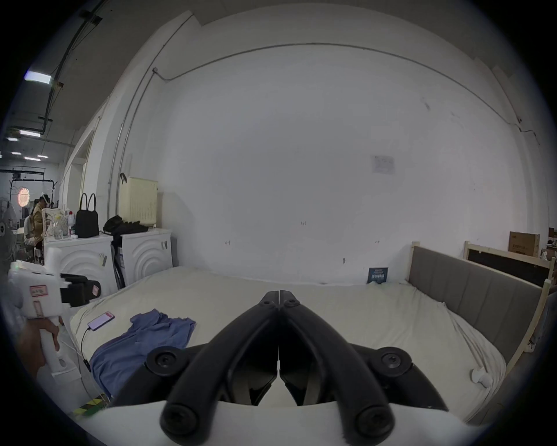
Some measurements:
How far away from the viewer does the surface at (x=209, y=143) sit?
1.44 m
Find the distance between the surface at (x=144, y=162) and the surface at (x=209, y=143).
1.14 m
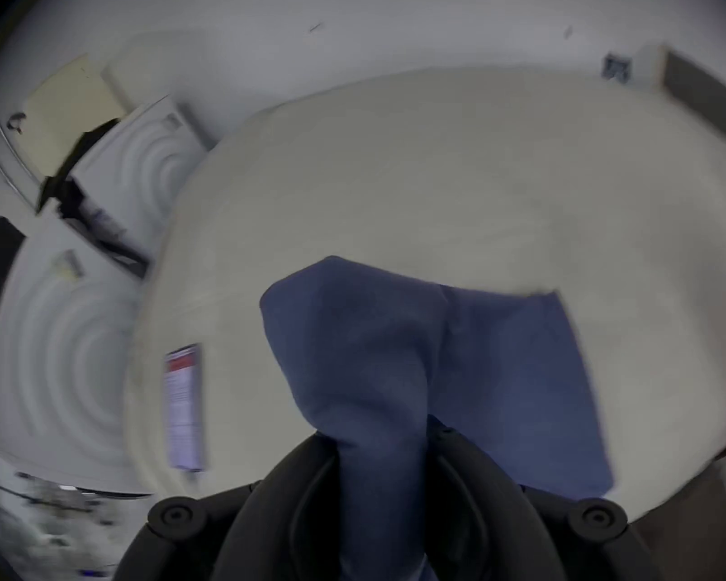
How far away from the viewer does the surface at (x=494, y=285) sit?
0.21 m
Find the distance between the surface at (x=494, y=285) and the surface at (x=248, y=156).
0.58 m
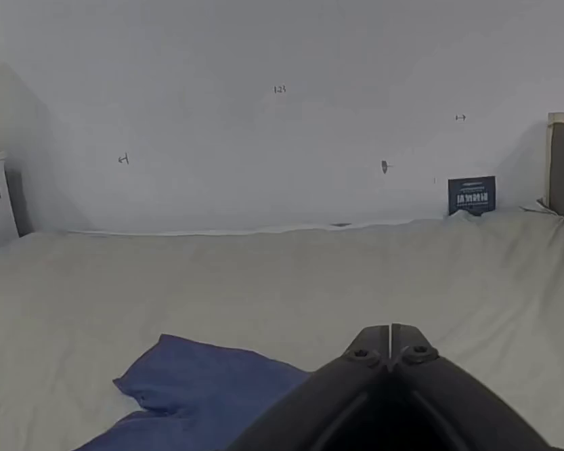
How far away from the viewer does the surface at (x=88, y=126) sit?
1.44 m
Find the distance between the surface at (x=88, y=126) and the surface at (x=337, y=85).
1.01 m
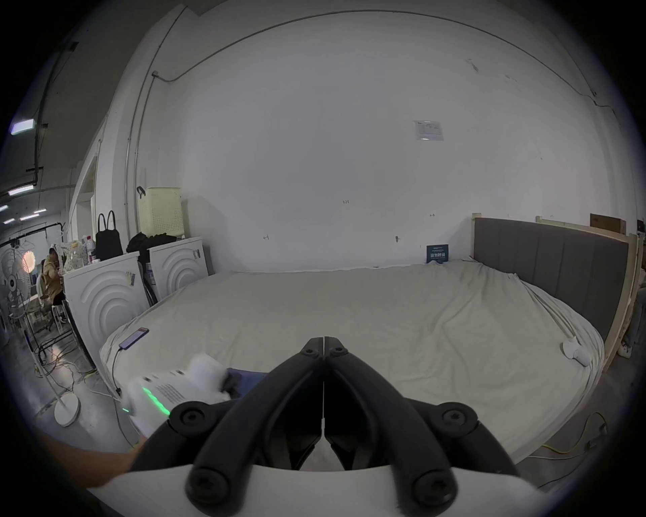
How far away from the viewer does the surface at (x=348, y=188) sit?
1.28 m
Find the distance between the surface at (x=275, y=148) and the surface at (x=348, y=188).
0.66 m
